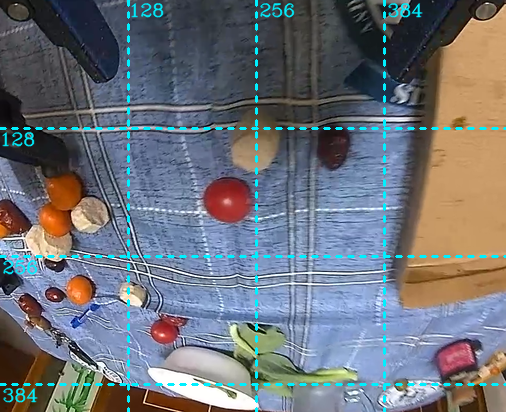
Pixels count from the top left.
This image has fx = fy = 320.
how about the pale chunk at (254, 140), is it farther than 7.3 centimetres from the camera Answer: Yes
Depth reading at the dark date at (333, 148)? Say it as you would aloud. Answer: Eighteen centimetres
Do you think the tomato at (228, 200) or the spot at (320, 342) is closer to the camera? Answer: The tomato at (228, 200)
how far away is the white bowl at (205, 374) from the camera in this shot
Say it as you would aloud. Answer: Thirty-three centimetres
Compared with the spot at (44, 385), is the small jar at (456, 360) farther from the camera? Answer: No
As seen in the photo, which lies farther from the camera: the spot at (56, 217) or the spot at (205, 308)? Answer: The spot at (205, 308)
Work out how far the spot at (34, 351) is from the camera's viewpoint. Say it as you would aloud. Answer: Three hundred twenty centimetres
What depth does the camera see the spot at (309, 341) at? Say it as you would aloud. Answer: Thirty-four centimetres
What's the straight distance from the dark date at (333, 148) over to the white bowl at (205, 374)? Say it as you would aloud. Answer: Thirty centimetres
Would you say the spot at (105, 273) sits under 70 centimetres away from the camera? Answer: Yes
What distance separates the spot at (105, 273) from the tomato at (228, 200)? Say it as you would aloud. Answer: Twenty centimetres
